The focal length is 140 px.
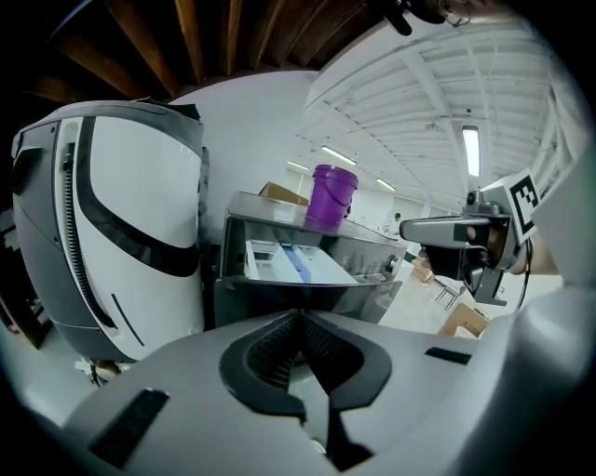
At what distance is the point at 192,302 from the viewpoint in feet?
1.394

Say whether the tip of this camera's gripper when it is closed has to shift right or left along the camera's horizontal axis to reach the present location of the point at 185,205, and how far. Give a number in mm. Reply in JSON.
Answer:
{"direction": "left", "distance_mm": 340}

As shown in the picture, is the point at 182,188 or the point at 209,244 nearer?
the point at 182,188

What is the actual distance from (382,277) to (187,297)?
0.656m

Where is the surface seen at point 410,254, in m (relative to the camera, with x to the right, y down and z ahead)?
(3.922, 0.536, 4.109)

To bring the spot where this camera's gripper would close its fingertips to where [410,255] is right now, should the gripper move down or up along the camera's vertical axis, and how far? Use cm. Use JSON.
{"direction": "down", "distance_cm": 51.7}

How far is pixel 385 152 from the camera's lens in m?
2.701

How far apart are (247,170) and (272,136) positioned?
0.477 metres

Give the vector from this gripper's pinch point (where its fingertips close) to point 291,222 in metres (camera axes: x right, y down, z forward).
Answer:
(-0.020, -0.084, 0.150)

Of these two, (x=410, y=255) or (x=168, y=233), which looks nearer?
(x=168, y=233)

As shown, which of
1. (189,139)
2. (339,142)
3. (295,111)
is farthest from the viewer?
(339,142)

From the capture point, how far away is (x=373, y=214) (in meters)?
5.959

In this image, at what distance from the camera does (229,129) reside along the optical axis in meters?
1.094

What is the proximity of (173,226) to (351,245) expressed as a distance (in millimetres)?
461

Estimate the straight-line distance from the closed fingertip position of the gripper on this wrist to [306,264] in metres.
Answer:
0.138

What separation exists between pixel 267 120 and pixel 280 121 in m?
0.153

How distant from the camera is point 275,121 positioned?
1.247 metres

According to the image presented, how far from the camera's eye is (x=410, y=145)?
6.668ft

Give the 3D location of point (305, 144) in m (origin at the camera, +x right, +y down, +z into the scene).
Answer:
(0.238, -2.910, 3.801)

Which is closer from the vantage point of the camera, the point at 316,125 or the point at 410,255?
the point at 316,125

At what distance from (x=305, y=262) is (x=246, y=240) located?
112mm

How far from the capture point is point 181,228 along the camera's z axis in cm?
33.6

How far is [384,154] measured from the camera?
284.2 centimetres

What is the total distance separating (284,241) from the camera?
10.11 inches

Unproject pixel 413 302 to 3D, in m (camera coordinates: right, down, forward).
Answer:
(2.296, 1.277, 2.182)

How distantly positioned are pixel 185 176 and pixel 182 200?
0.227 feet

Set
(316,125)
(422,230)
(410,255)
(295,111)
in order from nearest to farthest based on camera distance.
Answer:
(422,230)
(295,111)
(316,125)
(410,255)
